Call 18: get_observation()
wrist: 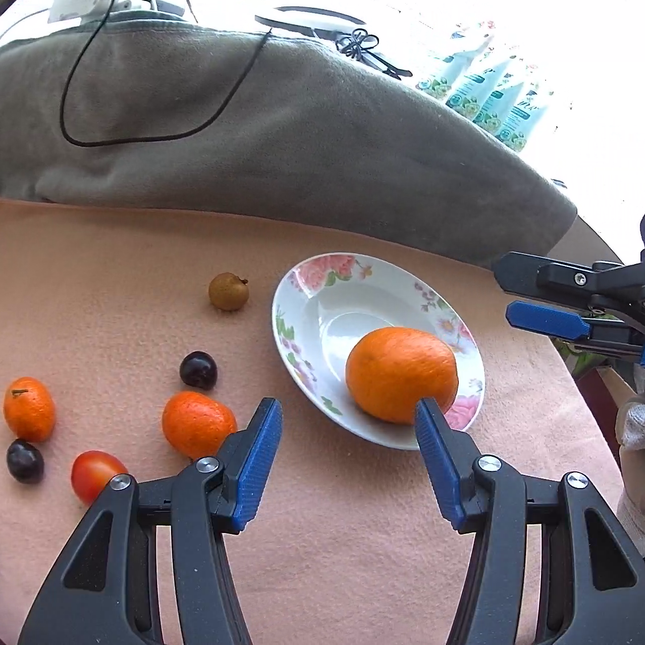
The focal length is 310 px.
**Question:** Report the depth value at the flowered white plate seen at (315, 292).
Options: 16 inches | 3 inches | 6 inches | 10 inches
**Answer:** 10 inches

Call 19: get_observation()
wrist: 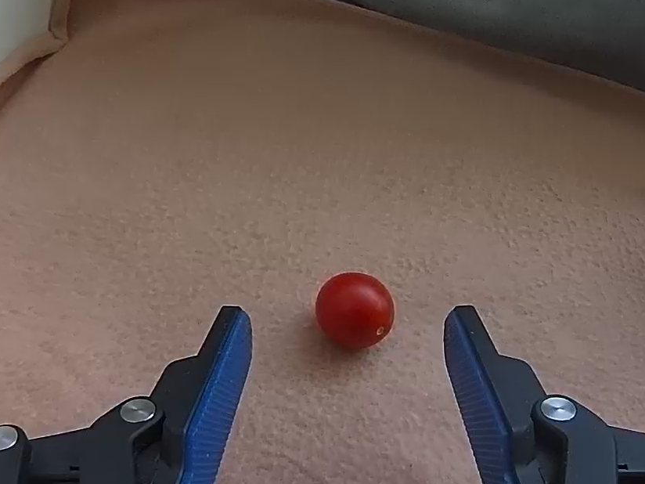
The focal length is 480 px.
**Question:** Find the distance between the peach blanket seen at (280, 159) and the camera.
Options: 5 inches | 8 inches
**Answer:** 8 inches

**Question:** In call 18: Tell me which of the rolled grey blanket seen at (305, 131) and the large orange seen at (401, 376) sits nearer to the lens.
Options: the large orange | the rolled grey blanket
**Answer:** the large orange

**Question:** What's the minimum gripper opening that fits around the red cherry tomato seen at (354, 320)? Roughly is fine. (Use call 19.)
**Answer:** 1 inch.

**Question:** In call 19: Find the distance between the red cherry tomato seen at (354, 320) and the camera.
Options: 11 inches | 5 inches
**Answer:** 5 inches

